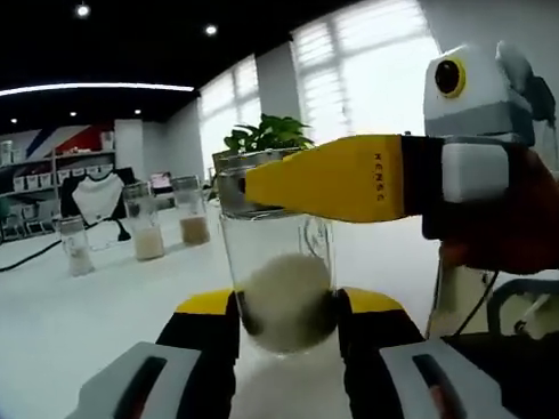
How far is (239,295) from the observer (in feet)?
0.34

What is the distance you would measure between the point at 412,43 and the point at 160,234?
2549 mm

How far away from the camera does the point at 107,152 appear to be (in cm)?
380.1

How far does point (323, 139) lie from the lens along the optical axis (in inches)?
101.46

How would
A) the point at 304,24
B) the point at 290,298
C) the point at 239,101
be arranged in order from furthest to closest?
1. the point at 239,101
2. the point at 304,24
3. the point at 290,298

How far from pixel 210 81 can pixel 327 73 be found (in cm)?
235.4

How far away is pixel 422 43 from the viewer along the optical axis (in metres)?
1.58

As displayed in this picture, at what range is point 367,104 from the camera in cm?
214.1

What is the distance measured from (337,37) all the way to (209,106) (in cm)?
257.5

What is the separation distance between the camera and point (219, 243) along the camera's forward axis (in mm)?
410

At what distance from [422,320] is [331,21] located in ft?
9.85

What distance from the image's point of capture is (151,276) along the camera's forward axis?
0.27 m

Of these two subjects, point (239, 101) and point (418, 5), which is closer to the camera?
point (418, 5)

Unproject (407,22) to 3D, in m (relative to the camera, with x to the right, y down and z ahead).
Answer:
(1.276, -1.832, 1.579)

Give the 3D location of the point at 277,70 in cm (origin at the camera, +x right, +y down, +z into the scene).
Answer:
(-3.7, -177.1, 269.8)

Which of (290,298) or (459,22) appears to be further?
(459,22)

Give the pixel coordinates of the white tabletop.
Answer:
(54, 324)

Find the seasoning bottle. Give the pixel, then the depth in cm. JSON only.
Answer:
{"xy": [281, 284], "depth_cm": 9.5}

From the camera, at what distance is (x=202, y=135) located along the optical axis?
13.476 ft
